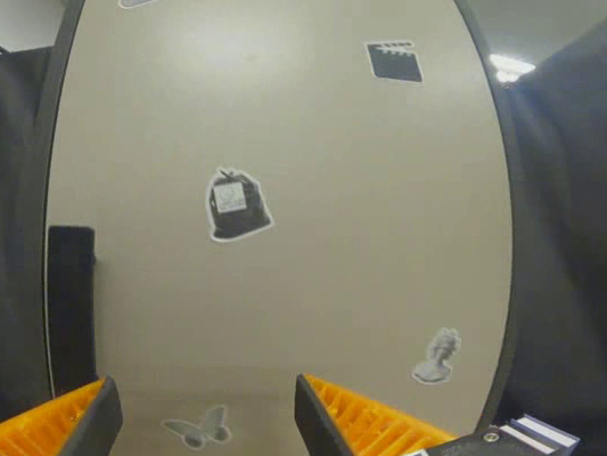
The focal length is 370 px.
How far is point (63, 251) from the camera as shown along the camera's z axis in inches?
7.28

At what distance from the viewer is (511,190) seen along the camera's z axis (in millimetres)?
269

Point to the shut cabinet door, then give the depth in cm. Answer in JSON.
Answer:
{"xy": [275, 254], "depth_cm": 23.4}

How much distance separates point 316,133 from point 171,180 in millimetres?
102

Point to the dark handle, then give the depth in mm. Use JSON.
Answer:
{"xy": [70, 306], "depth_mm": 184}

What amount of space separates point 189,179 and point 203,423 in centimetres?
19.1

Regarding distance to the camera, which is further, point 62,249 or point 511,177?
point 511,177

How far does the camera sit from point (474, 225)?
0.26 meters

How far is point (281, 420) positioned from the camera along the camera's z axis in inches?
9.01

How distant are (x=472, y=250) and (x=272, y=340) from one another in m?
0.16

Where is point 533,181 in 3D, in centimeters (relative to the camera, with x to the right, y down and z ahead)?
(73.2, -15.4, 99.8)

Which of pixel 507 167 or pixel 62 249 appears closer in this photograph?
pixel 62 249

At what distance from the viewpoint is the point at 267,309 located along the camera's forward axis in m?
0.23

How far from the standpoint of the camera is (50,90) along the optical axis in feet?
0.69

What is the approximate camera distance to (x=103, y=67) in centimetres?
21.8

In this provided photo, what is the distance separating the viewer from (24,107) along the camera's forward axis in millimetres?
835

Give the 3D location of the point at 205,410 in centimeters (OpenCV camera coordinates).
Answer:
(-5.9, 14.3, 21.9)

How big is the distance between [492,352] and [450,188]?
6.09 inches
